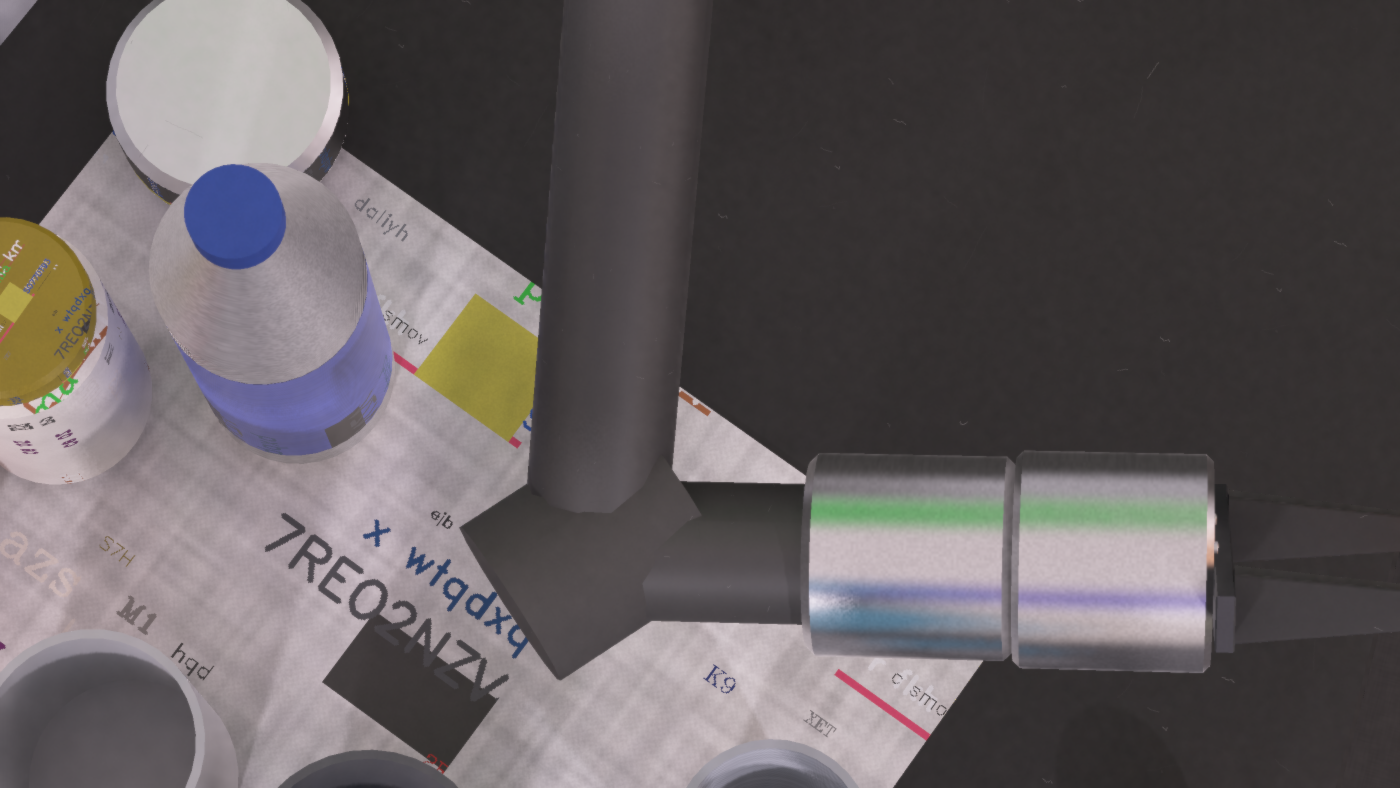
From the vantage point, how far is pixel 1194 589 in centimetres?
116.0

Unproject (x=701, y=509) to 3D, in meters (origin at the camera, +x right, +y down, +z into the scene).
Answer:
(0.000, 0.037, 1.195)

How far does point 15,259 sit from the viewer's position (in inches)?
48.21

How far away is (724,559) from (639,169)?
128 millimetres

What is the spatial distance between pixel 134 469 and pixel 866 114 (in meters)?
0.297

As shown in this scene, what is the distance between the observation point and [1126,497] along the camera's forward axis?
116.9 cm

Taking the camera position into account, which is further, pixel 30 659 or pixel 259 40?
pixel 259 40

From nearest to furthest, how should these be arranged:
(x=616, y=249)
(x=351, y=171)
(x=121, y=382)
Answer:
(x=616, y=249), (x=121, y=382), (x=351, y=171)

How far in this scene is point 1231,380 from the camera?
1.361 meters

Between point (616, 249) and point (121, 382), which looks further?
point (121, 382)

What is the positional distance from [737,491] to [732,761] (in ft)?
0.309

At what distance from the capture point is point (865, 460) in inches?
47.05

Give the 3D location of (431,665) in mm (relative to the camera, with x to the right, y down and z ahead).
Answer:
(-95, 97, 1334)

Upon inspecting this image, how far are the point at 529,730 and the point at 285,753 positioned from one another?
0.087 m

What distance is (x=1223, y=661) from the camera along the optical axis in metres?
1.338

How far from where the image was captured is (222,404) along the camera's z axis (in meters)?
1.278

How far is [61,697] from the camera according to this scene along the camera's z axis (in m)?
1.312
